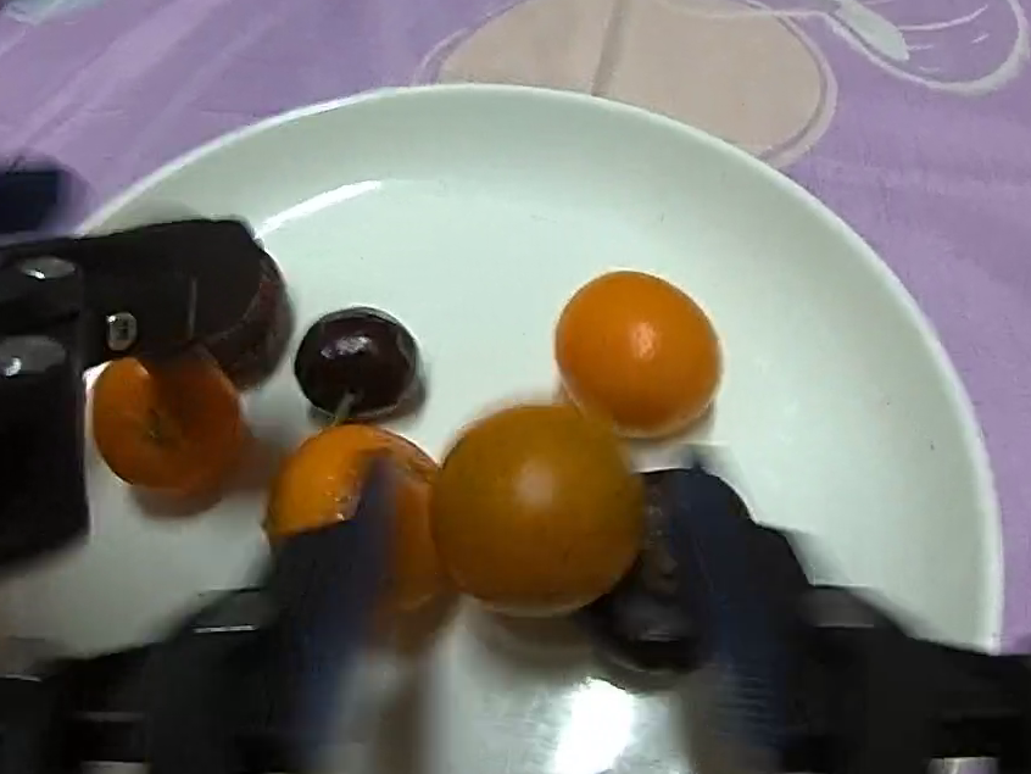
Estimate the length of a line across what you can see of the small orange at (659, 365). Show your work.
Physical size ≈ 3.8 cm
Edges: (567, 304), (711, 400)
Size in pixels = √((711 − 567)² + (400 − 304)²) = 173 px
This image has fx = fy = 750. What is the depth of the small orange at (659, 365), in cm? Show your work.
Depth = focal length × physical size ÷ size in pixels = 750 × 3.8 ÷ 173 = 16.5 cm
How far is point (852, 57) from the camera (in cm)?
28.1
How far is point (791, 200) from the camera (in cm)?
18.5
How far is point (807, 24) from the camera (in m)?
0.300
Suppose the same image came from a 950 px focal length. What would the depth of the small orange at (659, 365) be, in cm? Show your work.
Depth = focal length × physical size ÷ size in pixels = 950 × 3.8 ÷ 173 = 20.9 cm
